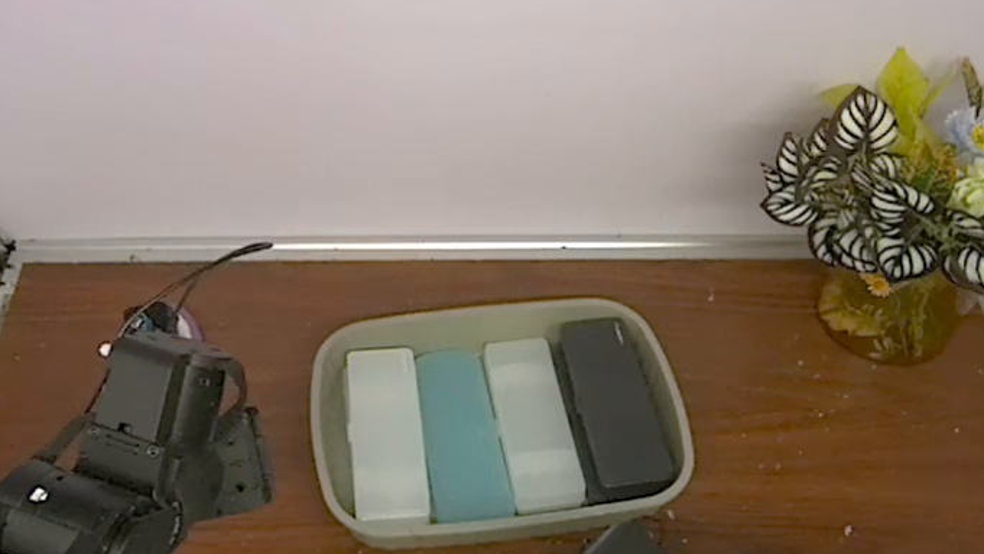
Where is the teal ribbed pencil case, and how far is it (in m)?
(465, 456), 1.035 m
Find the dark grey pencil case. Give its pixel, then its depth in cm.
(623, 440), 101.0 cm
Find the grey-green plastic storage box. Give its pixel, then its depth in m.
(531, 414), 1.056 m
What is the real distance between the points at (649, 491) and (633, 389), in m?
0.128
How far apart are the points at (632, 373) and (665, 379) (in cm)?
3.4
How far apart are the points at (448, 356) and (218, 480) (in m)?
0.449
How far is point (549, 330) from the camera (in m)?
1.106
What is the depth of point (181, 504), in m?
0.597
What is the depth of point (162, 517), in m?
0.555
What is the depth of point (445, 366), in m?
1.097
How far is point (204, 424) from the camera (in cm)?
59.7
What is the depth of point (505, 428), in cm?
104.7
